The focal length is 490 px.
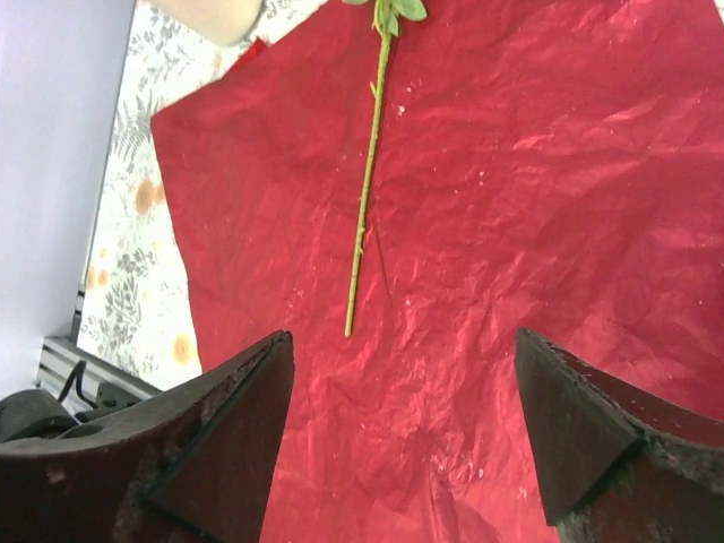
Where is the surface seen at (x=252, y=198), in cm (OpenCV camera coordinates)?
(-11.0, -7.4, 51.1)

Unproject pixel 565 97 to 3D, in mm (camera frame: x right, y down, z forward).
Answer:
(140, -120, 327)

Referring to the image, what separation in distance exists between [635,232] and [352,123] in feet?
0.856

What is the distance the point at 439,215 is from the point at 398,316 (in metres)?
0.087

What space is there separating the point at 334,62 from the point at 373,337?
0.264 m

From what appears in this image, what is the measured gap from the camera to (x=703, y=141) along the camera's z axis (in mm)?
272

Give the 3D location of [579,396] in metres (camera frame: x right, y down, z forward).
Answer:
(0.041, 0.023, 0.088)

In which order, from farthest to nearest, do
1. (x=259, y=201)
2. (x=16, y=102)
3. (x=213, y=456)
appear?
1. (x=16, y=102)
2. (x=259, y=201)
3. (x=213, y=456)

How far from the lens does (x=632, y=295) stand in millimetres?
286

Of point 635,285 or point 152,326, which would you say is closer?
point 635,285

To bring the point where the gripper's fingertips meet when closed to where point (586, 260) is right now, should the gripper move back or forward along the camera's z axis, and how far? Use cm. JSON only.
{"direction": "forward", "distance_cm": 15.7}

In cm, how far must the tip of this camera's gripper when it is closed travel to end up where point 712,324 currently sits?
21.7

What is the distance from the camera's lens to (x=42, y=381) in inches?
31.51

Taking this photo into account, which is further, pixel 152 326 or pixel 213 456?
pixel 152 326

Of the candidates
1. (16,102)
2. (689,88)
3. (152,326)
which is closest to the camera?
(689,88)

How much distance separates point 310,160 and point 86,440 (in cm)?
42.4

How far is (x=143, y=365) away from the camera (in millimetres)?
626

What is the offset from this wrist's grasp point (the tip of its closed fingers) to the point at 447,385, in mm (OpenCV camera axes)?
(51, 65, 211)

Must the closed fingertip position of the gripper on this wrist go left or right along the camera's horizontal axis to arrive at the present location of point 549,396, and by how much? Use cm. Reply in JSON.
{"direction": "right", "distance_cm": 3.0}

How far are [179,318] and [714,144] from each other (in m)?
0.542

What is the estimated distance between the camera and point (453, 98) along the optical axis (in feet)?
1.258

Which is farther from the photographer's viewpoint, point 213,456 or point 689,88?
point 689,88

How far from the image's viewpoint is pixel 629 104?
30.0 cm

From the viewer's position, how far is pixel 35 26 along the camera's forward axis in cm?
74.2

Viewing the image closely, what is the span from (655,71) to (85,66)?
81.7cm

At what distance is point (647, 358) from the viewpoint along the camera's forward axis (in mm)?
278

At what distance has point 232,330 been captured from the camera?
0.522 m
